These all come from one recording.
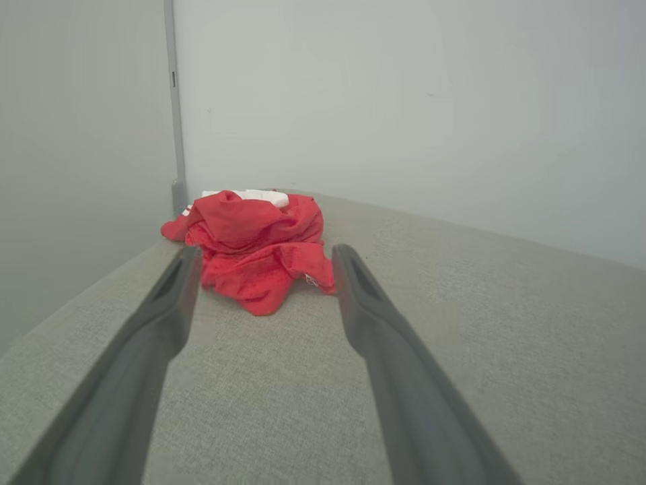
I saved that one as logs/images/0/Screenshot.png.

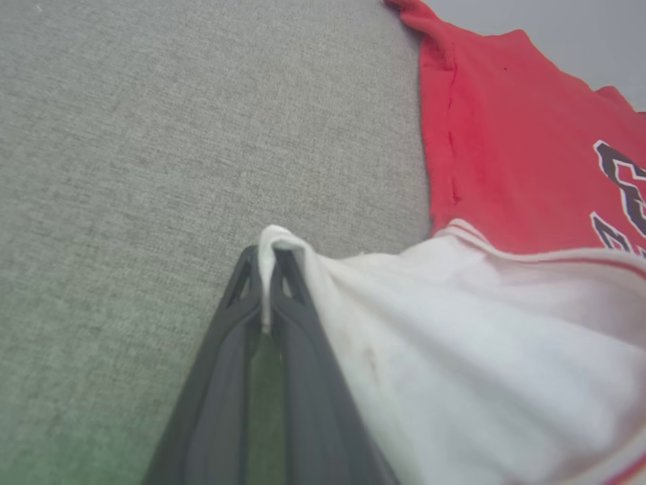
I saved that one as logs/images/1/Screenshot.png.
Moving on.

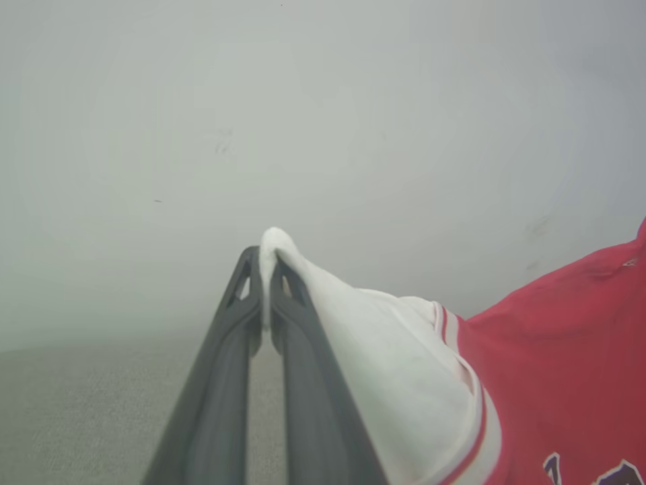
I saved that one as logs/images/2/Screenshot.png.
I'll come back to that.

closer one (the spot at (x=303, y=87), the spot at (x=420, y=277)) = the spot at (x=303, y=87)
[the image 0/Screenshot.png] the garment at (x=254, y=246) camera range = 300 mm
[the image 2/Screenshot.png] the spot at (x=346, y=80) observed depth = 567 mm
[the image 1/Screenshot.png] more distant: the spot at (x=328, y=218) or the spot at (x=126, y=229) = the spot at (x=328, y=218)
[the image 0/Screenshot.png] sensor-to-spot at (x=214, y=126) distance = 801 mm
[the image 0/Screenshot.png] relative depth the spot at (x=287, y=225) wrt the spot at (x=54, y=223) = -249 mm
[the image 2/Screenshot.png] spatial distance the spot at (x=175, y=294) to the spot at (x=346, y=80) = 495 mm
